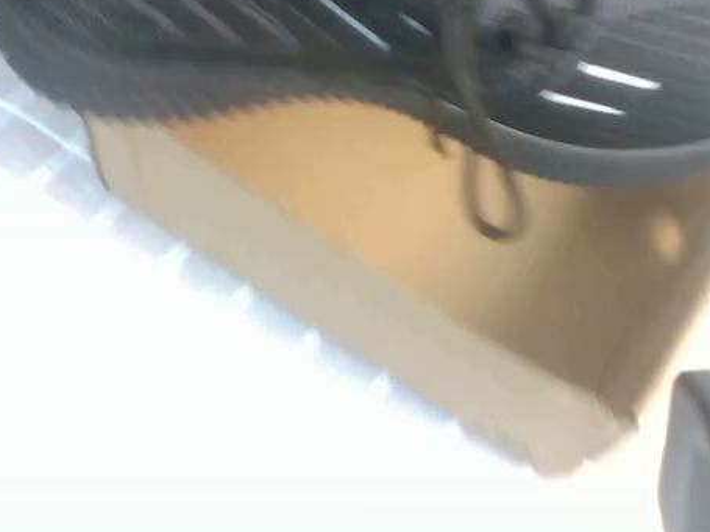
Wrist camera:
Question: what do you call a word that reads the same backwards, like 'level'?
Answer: It's called a palindrome.

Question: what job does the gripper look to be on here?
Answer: It looks like a dark, shoe-like item with a lace is being put into or taken out of an open cardboard box.

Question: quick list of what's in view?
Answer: open tan box, dark ribbed shoe-like item, looped lace, white surface, grey piece at the edge

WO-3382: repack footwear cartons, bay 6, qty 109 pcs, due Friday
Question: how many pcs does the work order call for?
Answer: The work order calls for 109 pcs.

Question: Point (629, 373) nearer to the lens than point (394, 250)? True or false?
Answer: true

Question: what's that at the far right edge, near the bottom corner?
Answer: It's a smooth grey piece with a rounded corner, probably part of the gripper.

